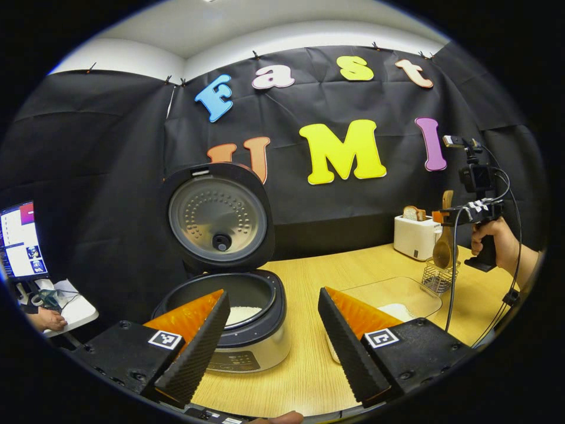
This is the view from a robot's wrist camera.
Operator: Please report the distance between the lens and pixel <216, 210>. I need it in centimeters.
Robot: 33.2 cm
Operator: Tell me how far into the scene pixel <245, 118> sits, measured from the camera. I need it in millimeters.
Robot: 793 mm
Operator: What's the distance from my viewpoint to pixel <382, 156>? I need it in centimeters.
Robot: 66.1 cm
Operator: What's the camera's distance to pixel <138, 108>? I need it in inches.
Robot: 25.3 in
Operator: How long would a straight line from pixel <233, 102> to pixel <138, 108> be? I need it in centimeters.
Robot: 57.3 cm
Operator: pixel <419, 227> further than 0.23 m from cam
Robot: yep
